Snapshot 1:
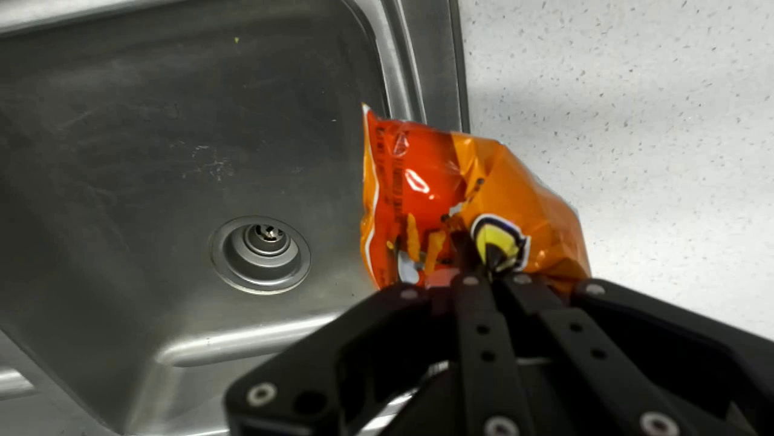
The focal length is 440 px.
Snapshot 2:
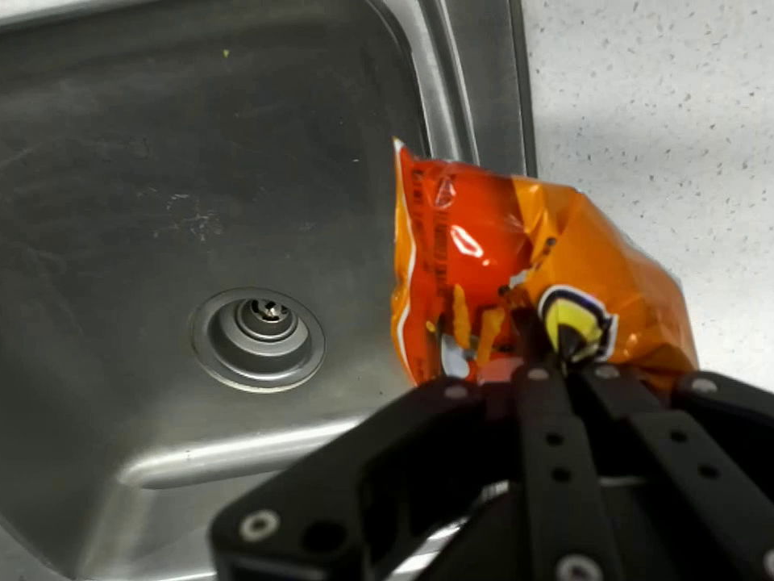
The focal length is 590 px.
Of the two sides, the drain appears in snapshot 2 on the left.
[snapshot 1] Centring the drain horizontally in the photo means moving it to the right.
